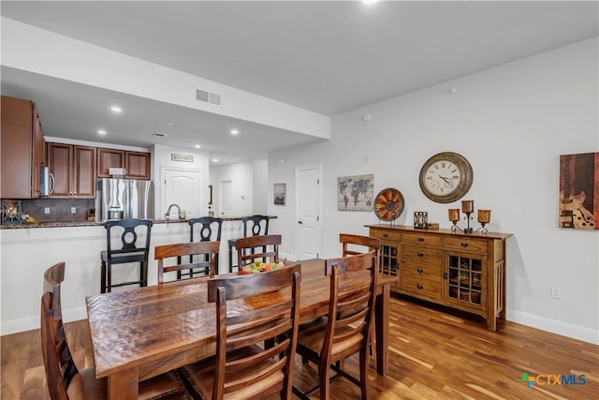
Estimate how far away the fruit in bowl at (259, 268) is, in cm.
197.2
